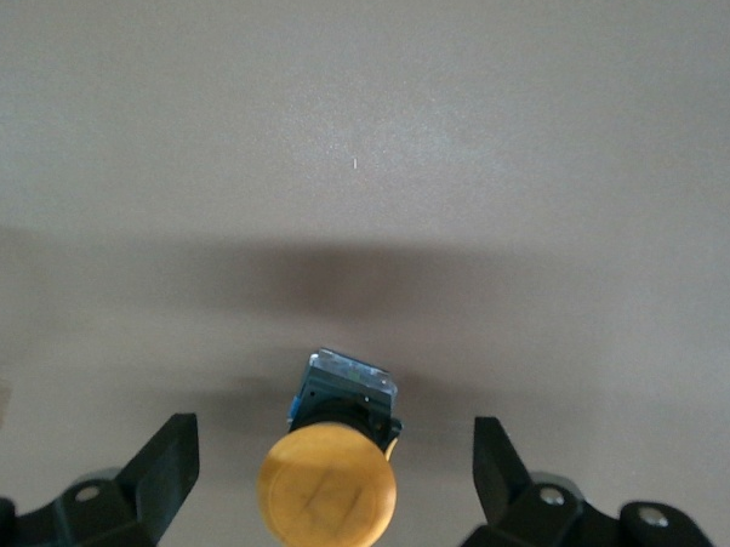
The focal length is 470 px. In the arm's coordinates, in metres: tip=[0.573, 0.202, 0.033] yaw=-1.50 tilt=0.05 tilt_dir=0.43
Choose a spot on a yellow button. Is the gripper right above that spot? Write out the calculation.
Yellow button: pixel (326, 480)
Spot straight below the gripper: (340, 428)
Error right in the picture ≈ -0.001 m
Error up in the picture ≈ 0.002 m
Picture right, in the arm's axes = (cos(yaw), sin(yaw)) = (cos(-1.50), sin(-1.50)) = (0.071, -0.997)
Picture up, in the arm's axes = (-sin(yaw), cos(yaw)) = (0.997, 0.071)
Move = error right × picture right + error up × picture up = -0.001 × (0.071, -0.997) + 0.002 × (0.997, 0.071) = (0.002, 0.001) m
Goal = tip + move = (0.573, 0.202) + (0.002, 0.001) = (0.575, 0.203) m
Distance to move = √(0.002² + 0.001²) = 0.002 m
Lined up (within 0.02 m)? 0.002 < 0.02, so yes
